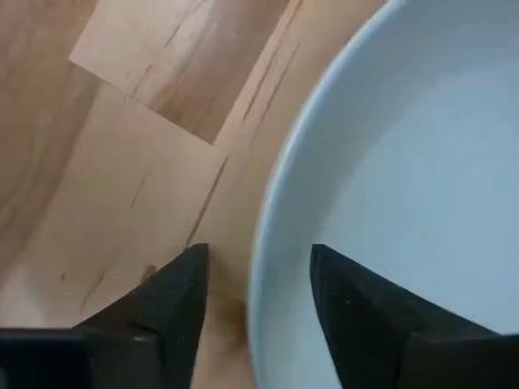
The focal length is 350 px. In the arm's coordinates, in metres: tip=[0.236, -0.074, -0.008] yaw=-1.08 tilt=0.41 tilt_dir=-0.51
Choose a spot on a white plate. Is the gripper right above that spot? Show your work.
White plate: at (423, 181)
Where the gripper would land: (264, 260)
Error right in the picture: about 0.053 m
Error up in the picture: about 0.024 m
Picture right, in the arm's axes = (cos(yaw), sin(yaw)) = (cos(-1.08), sin(-1.08)) = (0.471, -0.882)
Picture up, in the arm's axes = (-sin(yaw), cos(yaw)) = (0.882, 0.471)
Move = error right * picture right + error up * picture up = 0.053 * (0.471, -0.882) + 0.024 * (0.882, 0.471) = (0.046, -0.035) m
New position = tip + move = (0.236, -0.074) + (0.046, -0.035) = (0.282, -0.109) m
Distance to move = sqrt(0.046^2 + (-0.035)^2) = 0.058 m
Lined up (within 0.02 m)? 0.058 >= 0.02, so no
